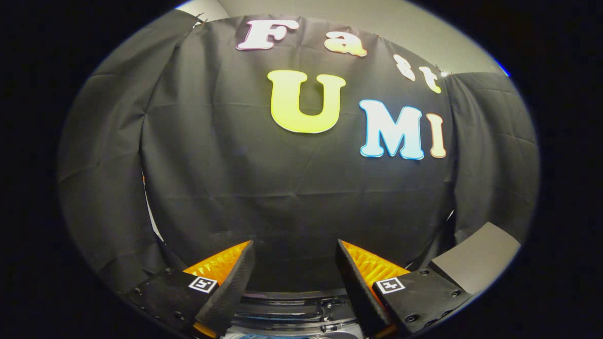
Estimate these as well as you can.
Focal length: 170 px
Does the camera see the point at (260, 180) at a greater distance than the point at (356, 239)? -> no
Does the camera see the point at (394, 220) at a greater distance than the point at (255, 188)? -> yes
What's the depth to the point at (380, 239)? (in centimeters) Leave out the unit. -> 72.9
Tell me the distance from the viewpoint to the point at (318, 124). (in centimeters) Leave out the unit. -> 63.6
